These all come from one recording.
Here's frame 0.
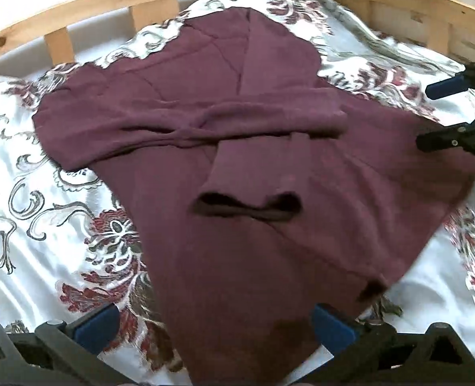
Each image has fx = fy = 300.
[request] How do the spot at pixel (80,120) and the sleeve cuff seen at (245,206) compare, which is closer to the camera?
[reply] The sleeve cuff seen at (245,206).
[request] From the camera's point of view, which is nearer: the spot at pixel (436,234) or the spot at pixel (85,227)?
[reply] The spot at pixel (436,234).
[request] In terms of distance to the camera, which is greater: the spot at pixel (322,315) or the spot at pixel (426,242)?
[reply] The spot at pixel (426,242).
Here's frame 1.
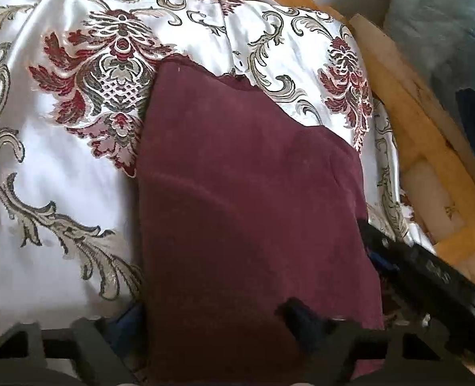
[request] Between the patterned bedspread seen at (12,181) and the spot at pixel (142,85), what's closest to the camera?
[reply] The patterned bedspread seen at (12,181).
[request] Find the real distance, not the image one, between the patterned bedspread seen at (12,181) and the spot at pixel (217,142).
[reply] Roughly 150 mm.
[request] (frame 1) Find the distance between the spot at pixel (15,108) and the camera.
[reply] Roughly 159 mm.
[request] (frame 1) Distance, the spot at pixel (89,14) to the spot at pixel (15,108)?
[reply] Roughly 149 mm.
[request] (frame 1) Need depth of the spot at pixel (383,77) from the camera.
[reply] Roughly 539 mm.
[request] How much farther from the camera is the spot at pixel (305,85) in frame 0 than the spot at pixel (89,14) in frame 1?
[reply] 170 mm.
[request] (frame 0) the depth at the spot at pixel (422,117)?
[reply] Roughly 336 mm.
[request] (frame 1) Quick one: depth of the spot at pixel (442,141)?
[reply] Roughly 445 mm.
